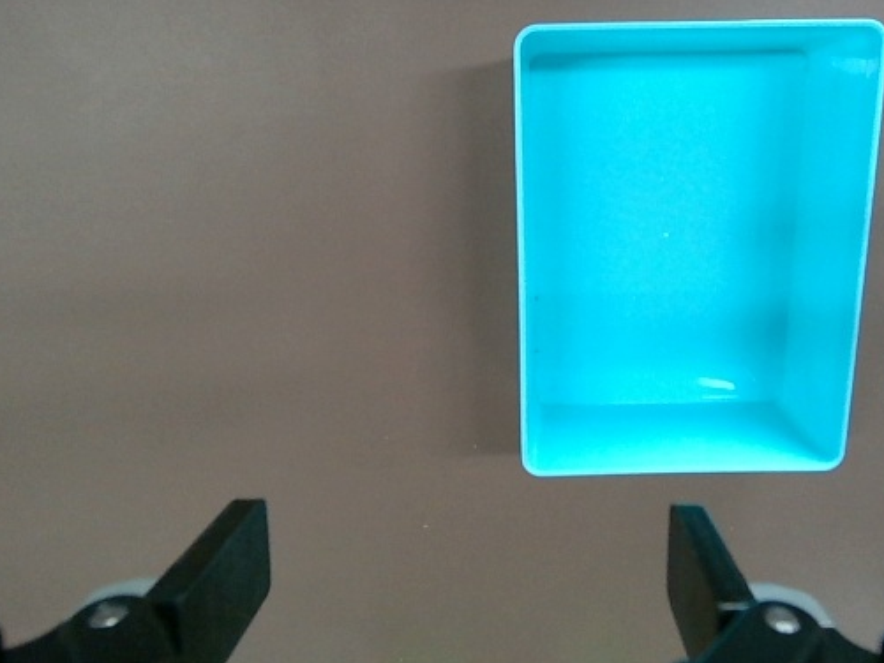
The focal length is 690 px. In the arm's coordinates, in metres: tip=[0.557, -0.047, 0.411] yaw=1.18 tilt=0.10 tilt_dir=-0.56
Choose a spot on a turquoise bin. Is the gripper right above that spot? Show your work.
Turquoise bin: pixel (851, 224)
Where the gripper would land: (509, 236)
Error right in the picture ≈ 0.236 m
Error up in the picture ≈ 0.024 m
Picture right, in the arm's axes = (cos(yaw), sin(yaw)) = (cos(1.18), sin(1.18)) = (0.381, 0.925)
Picture up, in the arm's axes = (-sin(yaw), cos(yaw)) = (-0.925, 0.381)
Move = error right × picture right + error up × picture up = 0.236 × (0.381, 0.925) + 0.024 × (-0.925, 0.381) = (0.068, 0.227) m
New position = tip + move = (0.557, -0.047) + (0.068, 0.227) = (0.625, 0.180) m
Length of the move = √(0.068² + 0.227²) = 0.237 m
Lined up (within 0.02 m)? 0.237 ≥ 0.02, so no
